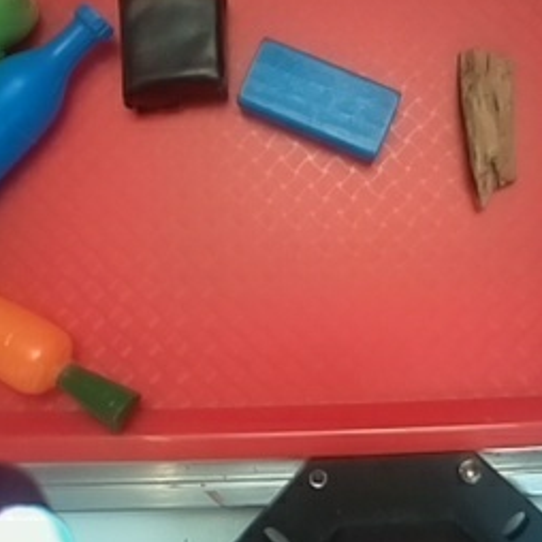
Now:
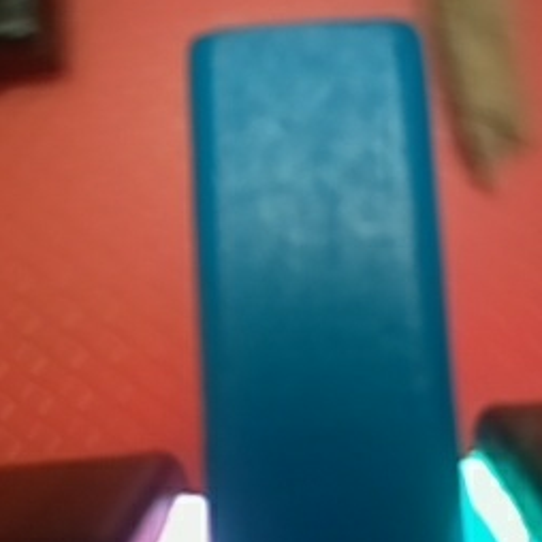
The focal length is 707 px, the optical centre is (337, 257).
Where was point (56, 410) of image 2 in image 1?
[187, 324]
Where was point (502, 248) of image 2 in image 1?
[498, 248]
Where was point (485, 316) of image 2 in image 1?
[482, 292]
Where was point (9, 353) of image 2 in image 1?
[160, 282]
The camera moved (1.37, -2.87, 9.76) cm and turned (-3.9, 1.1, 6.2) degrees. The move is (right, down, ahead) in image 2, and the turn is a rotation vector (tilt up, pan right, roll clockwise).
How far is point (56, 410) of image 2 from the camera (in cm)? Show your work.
In image 1: (187, 324)
Lens distortion: small
Corrected for the turn = (187, 324) rotated by (3.9, -1.1, -6.2) degrees = (179, 292)
Disparity in x = 179 - 56 = 123 px
Pixels from centre = 179 - 337 = -158 px
Depth = (focal length * move right - pixels from centre * move ahead) / disparity = (707 * 1.37 - (-158) * 9.76) / 123 = (968.59 - (-1542.08)) / 123 = 2510.67 / 123 = 20.4 cm
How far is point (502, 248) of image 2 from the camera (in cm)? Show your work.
In image 1: (498, 248)
Lens distortion: small
Corrected for the turn = (498, 248) rotated by (3.9, -1.1, -6.2) degrees = (480, 183)
Disparity in y = 183 - 248 = -65 px
Pixels from centre = 183 - 257 = -74 px
Depth = (focal length * move down - pixels from centre * move ahead) / disparity = (707 * (-2.87) - (-74) * 9.76) / (-65) = (-2029.09 - (-722.24)) / (-65) = -1306.85 / (-65) = 20.1 cm
